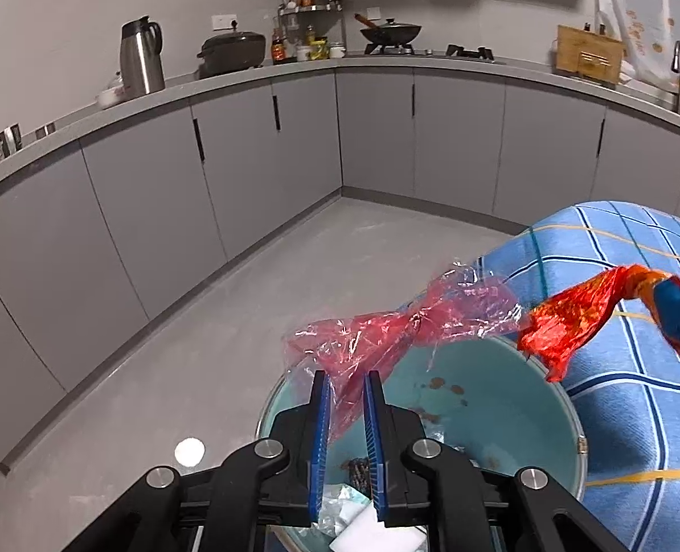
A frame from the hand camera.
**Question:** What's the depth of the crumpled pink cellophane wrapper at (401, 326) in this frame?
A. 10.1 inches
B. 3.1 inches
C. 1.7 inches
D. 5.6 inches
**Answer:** D

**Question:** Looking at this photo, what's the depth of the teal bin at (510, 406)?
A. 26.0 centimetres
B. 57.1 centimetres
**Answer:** A

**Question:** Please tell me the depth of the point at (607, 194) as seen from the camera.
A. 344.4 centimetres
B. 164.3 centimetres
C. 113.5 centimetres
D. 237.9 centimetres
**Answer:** C

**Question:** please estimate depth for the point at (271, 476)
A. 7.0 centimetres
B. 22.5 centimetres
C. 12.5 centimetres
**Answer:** A

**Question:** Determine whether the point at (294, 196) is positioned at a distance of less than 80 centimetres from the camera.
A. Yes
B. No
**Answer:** B

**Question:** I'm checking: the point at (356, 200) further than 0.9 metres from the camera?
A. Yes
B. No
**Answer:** A

